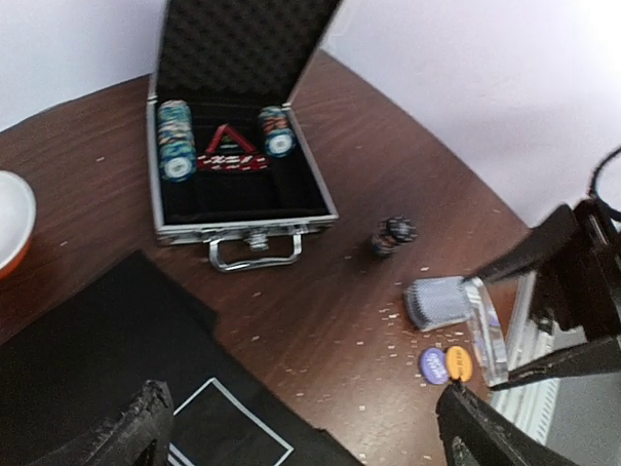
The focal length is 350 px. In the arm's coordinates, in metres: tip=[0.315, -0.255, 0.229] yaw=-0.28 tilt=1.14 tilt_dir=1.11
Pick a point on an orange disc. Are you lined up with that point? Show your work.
Orange disc: pixel (458, 358)
Where the gripper would land, going straight down: (219, 437)
Error right in the image ≈ 0.289 m
Error up in the image ≈ 0.099 m
Image right, in the arm's axes = (cos(yaw), sin(yaw)) = (cos(-0.28), sin(-0.28)) = (0.961, -0.276)
Image up, in the arm's axes = (-sin(yaw), cos(yaw)) = (0.276, 0.961)
Move = error right × image right + error up × image up = 0.289 × (0.961, -0.276) + 0.099 × (0.276, 0.961) = (0.305, 0.015) m
New position = tip + move = (0.315, -0.255) + (0.305, 0.015) = (0.620, -0.240) m
Distance to move = √(0.305² + 0.015²) = 0.305 m
Lined up (within 0.02 m)? 0.305 ≥ 0.02, so no
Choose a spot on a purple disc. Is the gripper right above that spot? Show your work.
Purple disc: pixel (432, 358)
Where the gripper would land, going straight down: (219, 437)
Error right in the image ≈ 0.245 m
Error up in the image ≈ 0.097 m
Image right, in the arm's axes = (cos(yaw), sin(yaw)) = (cos(-0.28), sin(-0.28)) = (0.961, -0.276)
Image up, in the arm's axes = (-sin(yaw), cos(yaw)) = (0.276, 0.961)
Move = error right × image right + error up × image up = 0.245 × (0.961, -0.276) + 0.097 × (0.276, 0.961) = (0.262, 0.026) m
New position = tip + move = (0.315, -0.255) + (0.262, 0.026) = (0.577, -0.229) m
Distance to move = √(0.262² + 0.026²) = 0.263 m
Lined up (within 0.02 m)? 0.263 ≥ 0.02, so no
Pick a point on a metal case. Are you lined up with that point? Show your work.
Metal case: pixel (253, 230)
Where the gripper would land, going straight down: (219, 437)
Error right in the image ≈ 0.008 m
Error up in the image ≈ 0.205 m
Image right, in the arm's axes = (cos(yaw), sin(yaw)) = (cos(-0.28), sin(-0.28)) = (0.961, -0.276)
Image up, in the arm's axes = (-sin(yaw), cos(yaw)) = (0.276, 0.961)
Move = error right × image right + error up × image up = 0.008 × (0.961, -0.276) + 0.205 × (0.276, 0.961) = (0.064, 0.195) m
New position = tip + move = (0.315, -0.255) + (0.064, 0.195) = (0.379, -0.060) m
Distance to move = √(0.064² + 0.195²) = 0.205 m
Lined up (within 0.02 m)? 0.205 ≥ 0.02, so no
